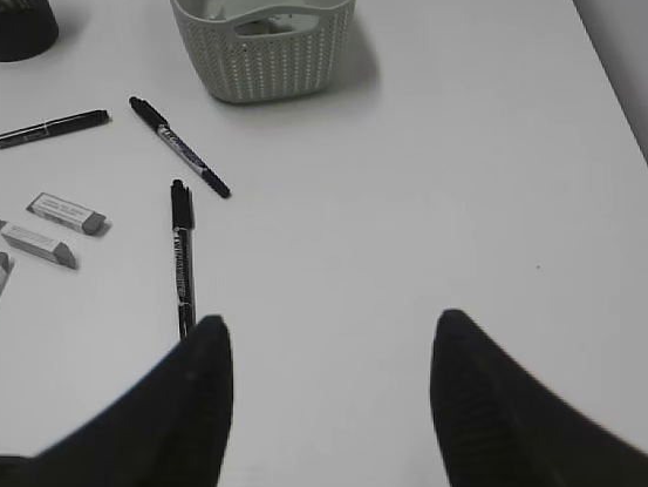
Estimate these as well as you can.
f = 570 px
For this photo, is the pen at (183,252) or the point at (465,423) closer to the camera? point at (465,423)
From the camera, how far is the point at (633,437) in centimetres? 34.1
depth of the point at (455,428)
Give it in centimetres. 10.4
Which is closer: the point at (309,11), the point at (645,11)? point at (309,11)
At what distance from the camera does the point at (256,325) appear in centimetres? 38.4
What is the direct line distance between the pen at (183,252) and the point at (645,11) in centimetres? 46.3
